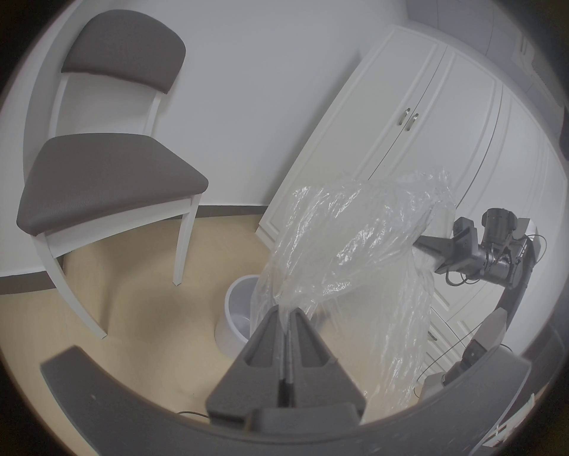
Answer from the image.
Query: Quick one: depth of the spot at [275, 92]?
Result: 25.0 in.
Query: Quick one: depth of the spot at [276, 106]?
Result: 27.9 in.
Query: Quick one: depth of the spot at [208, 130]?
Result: 22.6 in.
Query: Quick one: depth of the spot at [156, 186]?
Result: 8.5 in.
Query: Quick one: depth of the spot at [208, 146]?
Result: 24.8 in.
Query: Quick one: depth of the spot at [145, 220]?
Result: 9.4 in.
